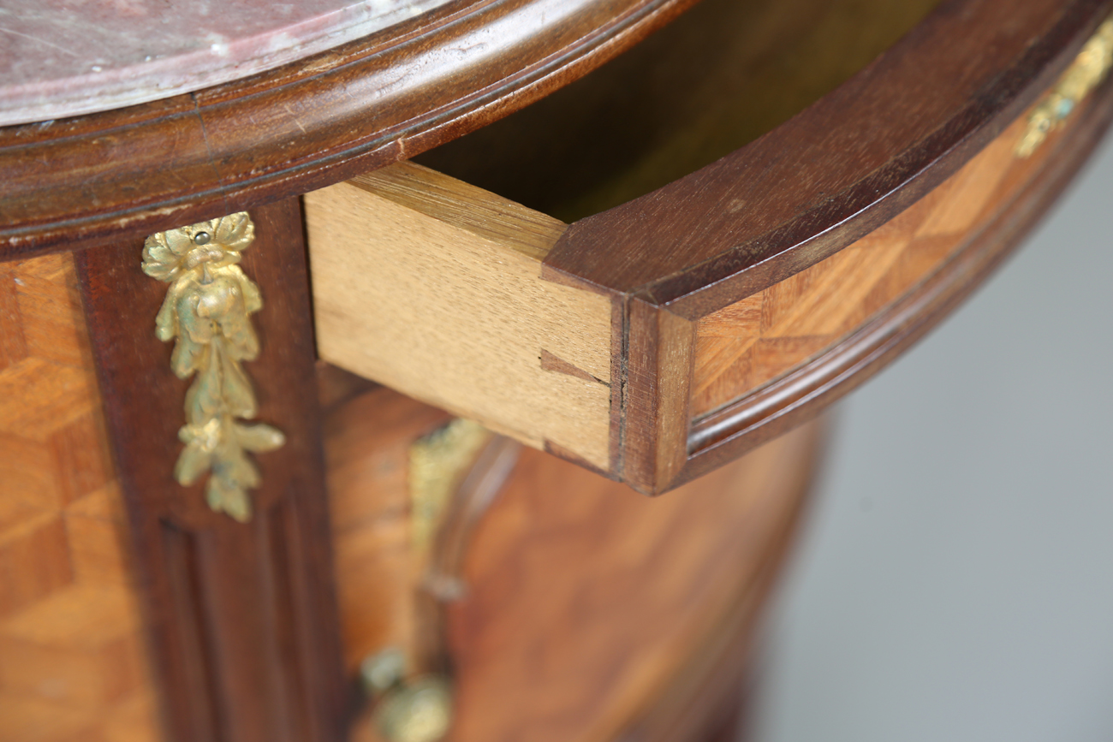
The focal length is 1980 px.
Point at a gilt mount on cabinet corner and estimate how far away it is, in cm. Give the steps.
Position in the image: (214, 354)
Endpoints: (199, 222), (232, 516)
Size in pixels = sqrt((232 - 199)^2 + (516 - 222)^2) = 296 px
Actual size ≈ 10.5 cm
Depth = focal length * actual size / size in pixels = 1980 * 10.5 / 296 = 70.2 cm
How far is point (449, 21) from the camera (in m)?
0.652
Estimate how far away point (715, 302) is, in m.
0.644
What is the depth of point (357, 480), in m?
0.815
